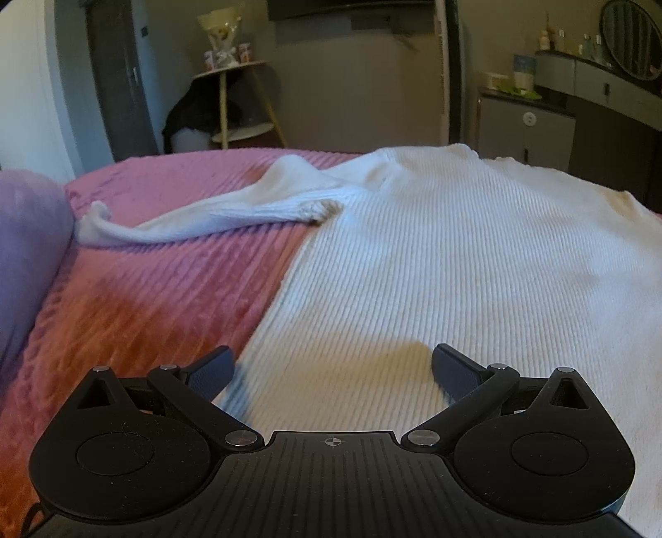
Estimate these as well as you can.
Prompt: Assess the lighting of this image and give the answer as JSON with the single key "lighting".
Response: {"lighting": "dim indoor light, with the background darker than the white fabric"}

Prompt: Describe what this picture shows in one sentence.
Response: A black two-fingered gripper is positioned over a white ribbed garment spread out on a pink and orange bed cover, with a small table and a vanity with a round mirror in the background.

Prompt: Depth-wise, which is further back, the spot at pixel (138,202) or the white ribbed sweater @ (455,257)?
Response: spot at pixel (138,202)

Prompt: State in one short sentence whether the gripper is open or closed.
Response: The gripper is open.

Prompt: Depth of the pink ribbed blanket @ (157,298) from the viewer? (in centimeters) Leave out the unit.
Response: 21

